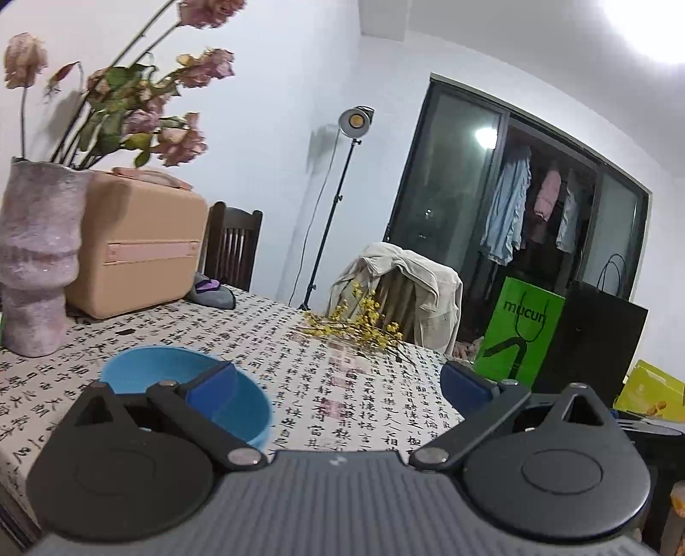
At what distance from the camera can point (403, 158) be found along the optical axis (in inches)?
83.05

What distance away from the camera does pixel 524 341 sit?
29.36 inches

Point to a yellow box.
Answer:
[650,391]

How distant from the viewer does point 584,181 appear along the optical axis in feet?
8.203

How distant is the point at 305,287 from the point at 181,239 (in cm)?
153.0

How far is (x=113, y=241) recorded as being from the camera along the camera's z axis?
406 millimetres

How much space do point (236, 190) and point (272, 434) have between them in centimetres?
102.0

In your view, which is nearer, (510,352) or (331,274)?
(510,352)

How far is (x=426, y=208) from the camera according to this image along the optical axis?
226.3cm

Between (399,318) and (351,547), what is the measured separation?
1.535 meters

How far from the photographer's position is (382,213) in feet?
7.053

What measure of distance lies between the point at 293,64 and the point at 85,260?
1.247m

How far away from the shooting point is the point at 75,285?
0.383 meters

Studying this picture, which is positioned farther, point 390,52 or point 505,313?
point 390,52

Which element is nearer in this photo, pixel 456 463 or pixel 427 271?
pixel 456 463

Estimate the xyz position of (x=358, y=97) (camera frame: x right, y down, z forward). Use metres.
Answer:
(0.139, -1.373, 2.068)

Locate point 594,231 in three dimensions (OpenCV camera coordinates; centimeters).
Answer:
(221.3, -46.0, 210.9)

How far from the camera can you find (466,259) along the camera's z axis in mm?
2283
